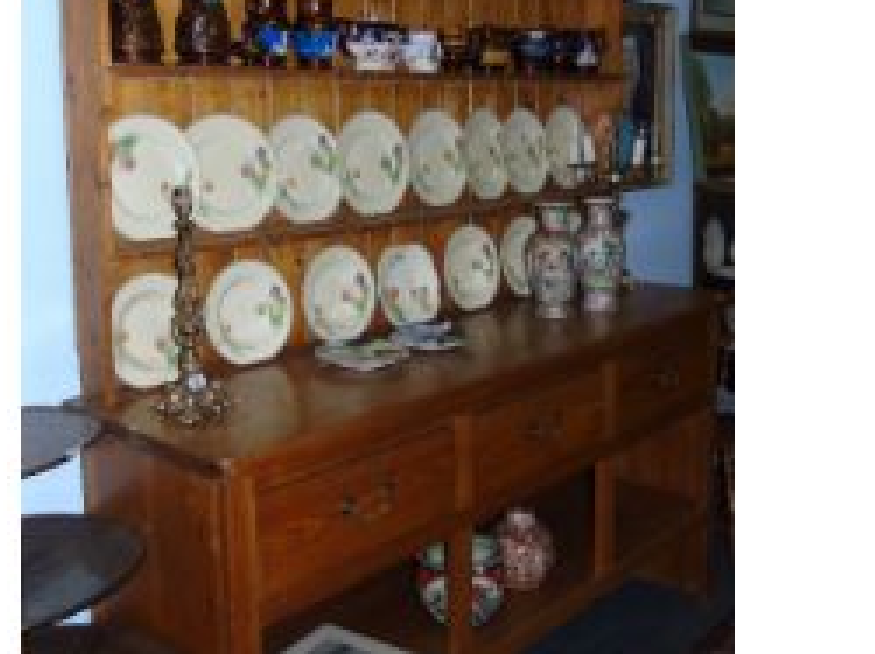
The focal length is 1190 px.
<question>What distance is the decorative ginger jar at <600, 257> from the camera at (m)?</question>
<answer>2.89 m</answer>
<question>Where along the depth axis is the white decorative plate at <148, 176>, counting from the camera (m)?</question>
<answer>2.23 m</answer>
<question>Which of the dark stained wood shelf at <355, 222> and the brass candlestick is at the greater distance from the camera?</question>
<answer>the dark stained wood shelf</answer>
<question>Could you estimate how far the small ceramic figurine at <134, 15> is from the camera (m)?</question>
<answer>2.12 m</answer>
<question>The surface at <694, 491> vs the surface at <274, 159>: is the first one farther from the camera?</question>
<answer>yep</answer>
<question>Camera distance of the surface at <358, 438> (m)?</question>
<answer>2.05 m</answer>
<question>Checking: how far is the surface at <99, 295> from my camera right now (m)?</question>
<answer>2.11 m</answer>
